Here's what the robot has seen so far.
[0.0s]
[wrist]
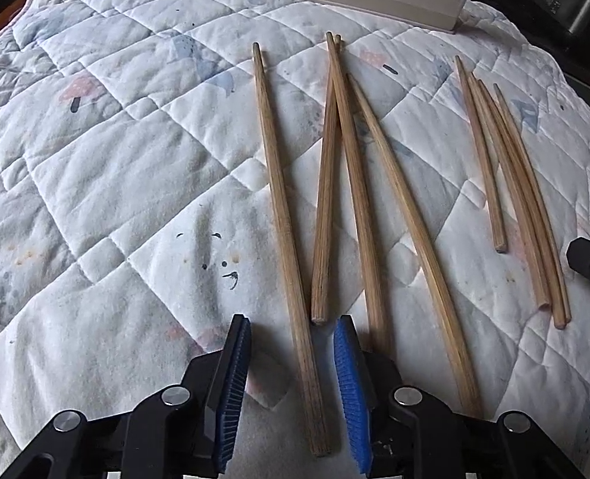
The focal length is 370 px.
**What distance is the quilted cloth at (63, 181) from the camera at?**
14.5cm

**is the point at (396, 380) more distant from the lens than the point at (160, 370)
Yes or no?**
No

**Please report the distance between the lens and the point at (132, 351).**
11.3cm

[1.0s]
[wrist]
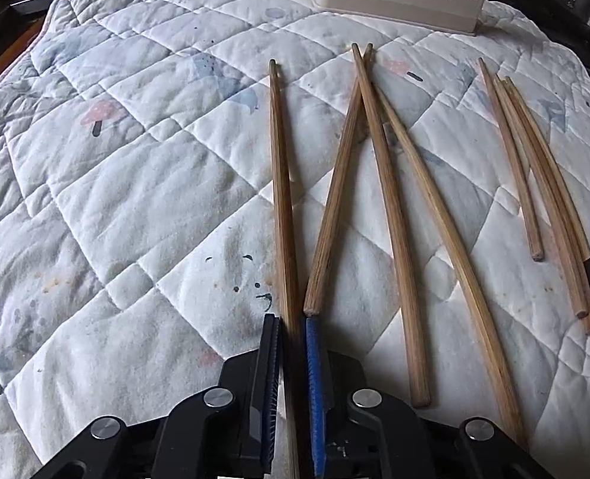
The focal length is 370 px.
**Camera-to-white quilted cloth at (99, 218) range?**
14.7cm

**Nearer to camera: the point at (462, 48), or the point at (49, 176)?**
The point at (49, 176)

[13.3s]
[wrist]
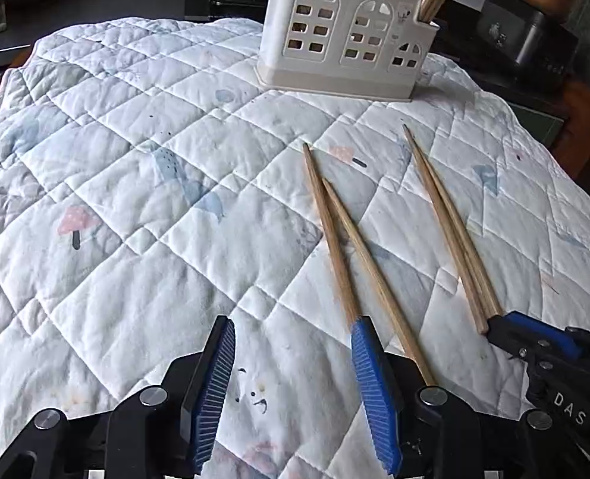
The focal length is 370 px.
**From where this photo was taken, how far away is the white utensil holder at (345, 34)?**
33.2cm

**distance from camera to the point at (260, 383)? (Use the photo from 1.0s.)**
8.9cm

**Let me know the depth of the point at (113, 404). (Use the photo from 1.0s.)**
10.3cm

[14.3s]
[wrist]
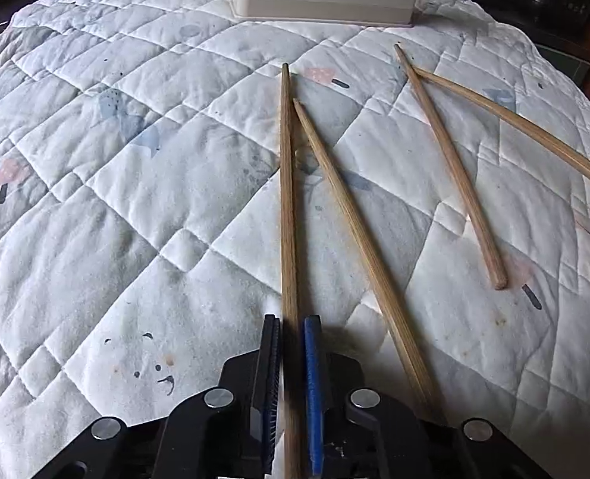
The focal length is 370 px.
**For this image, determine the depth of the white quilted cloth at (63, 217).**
14.8cm

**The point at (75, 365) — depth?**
11.0cm

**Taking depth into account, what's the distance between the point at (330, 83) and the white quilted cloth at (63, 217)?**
18.6cm

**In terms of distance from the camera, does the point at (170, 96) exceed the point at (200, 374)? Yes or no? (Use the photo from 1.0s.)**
Yes

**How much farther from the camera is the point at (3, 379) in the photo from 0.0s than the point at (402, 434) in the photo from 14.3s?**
2.6cm

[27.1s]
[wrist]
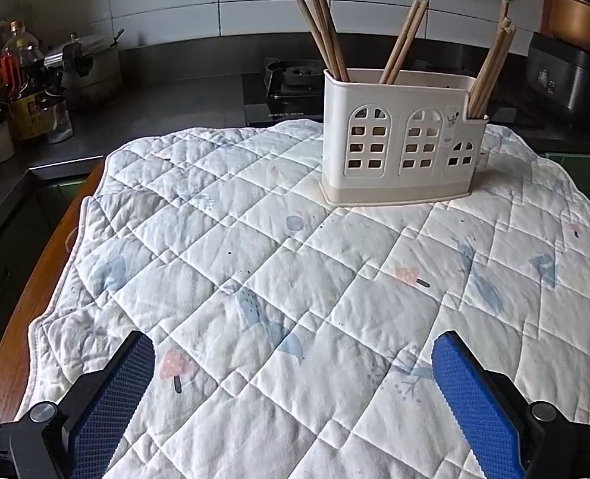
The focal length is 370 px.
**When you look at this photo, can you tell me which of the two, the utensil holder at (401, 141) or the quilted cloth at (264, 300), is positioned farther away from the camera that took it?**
The utensil holder

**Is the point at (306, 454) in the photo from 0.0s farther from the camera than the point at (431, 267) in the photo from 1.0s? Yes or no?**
No

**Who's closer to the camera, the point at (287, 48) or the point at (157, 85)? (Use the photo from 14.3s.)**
The point at (157, 85)

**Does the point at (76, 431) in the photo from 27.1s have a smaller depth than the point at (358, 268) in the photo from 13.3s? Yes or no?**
Yes

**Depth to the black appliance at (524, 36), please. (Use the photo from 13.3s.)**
76.2cm

